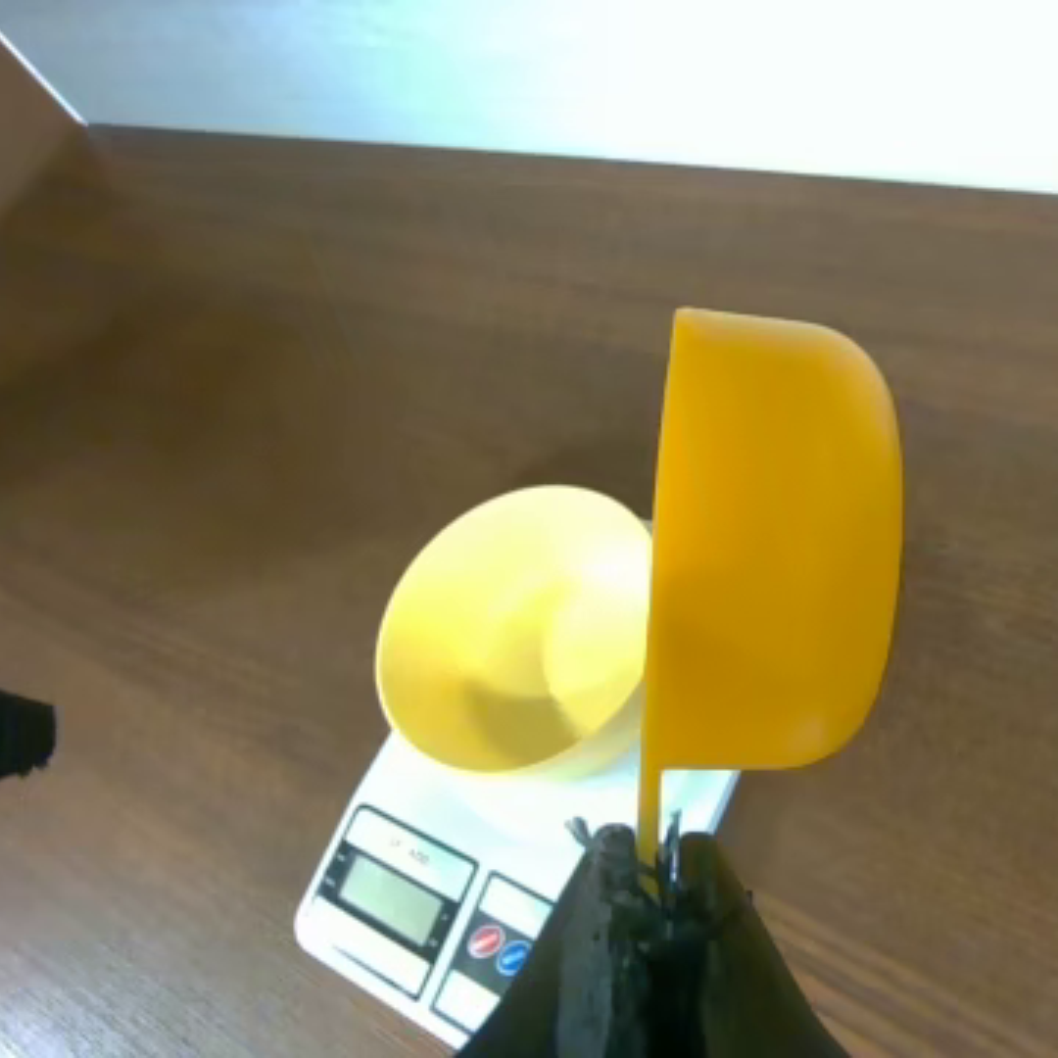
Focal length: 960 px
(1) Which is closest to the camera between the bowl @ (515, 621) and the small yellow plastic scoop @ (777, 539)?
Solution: The small yellow plastic scoop is closest.
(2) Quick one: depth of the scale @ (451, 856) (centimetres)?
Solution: Roughly 38.7 centimetres from the viewpoint.
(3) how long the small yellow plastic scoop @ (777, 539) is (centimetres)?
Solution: It measures roughly 4.9 centimetres.
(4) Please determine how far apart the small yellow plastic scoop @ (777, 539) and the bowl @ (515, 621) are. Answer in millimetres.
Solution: My estimate is 323 millimetres.
